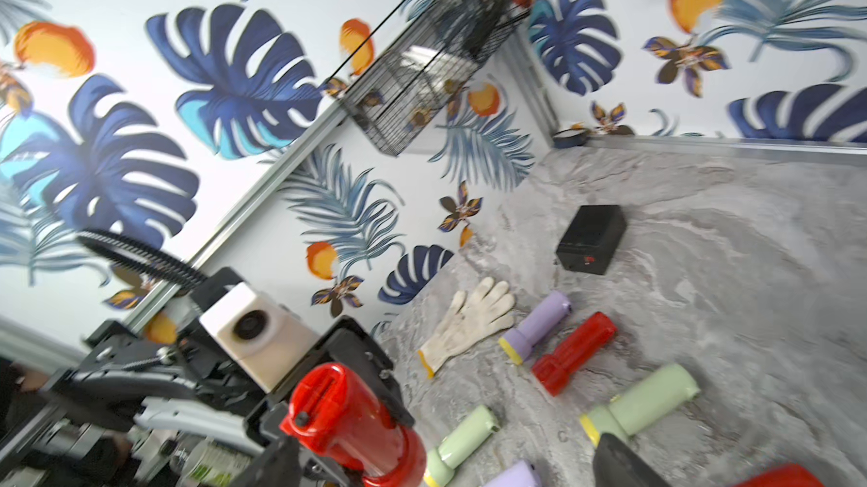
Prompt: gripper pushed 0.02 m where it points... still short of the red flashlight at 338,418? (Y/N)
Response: Y

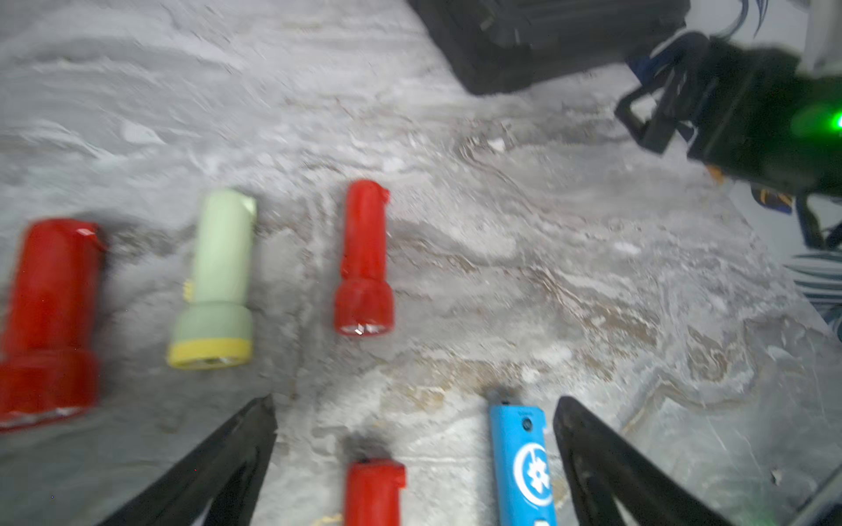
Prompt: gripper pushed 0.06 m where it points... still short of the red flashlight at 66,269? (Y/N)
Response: Y

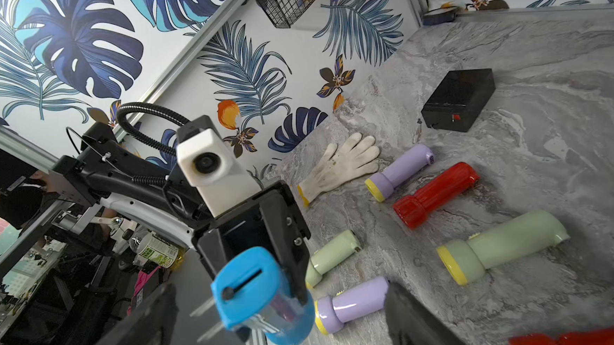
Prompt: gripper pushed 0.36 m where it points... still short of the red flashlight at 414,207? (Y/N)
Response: N

